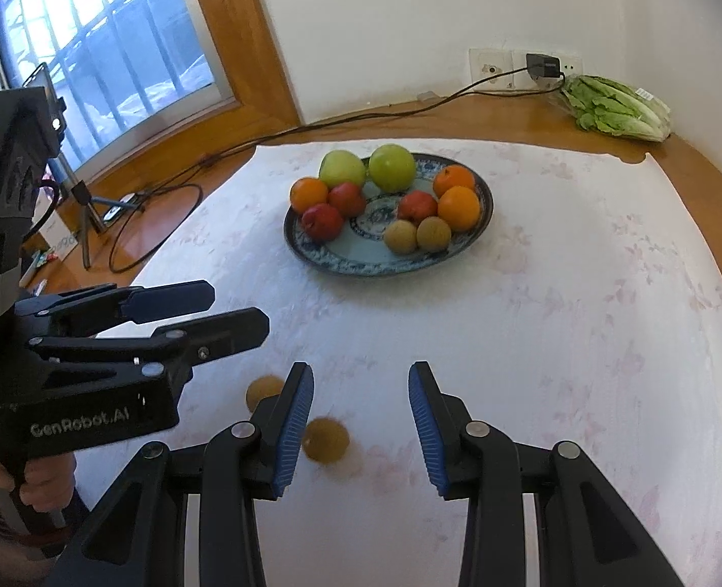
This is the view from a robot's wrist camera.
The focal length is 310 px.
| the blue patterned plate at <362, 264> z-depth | 227 mm |
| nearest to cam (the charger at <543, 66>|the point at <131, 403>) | the point at <131, 403> |
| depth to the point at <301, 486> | 142 mm |
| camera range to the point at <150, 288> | 147 mm |
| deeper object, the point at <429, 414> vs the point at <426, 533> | the point at <426, 533> |
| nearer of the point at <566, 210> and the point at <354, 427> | the point at <354, 427> |
